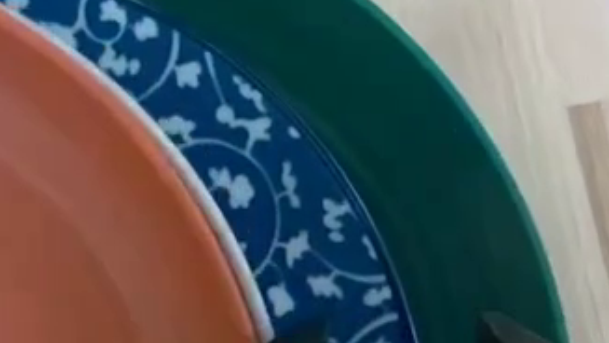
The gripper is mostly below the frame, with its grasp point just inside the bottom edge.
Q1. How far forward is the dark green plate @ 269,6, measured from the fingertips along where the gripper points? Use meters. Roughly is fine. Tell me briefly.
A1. Something like 0.05 m.

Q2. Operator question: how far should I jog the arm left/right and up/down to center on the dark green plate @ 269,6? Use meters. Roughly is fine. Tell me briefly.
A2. 0.03 m to the left and 0.06 m up, roughly.

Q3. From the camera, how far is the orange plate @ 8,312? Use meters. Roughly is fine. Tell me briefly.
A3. Close to 0.12 m.

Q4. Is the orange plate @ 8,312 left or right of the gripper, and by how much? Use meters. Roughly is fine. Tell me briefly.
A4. Roughly 0.08 m to the left.

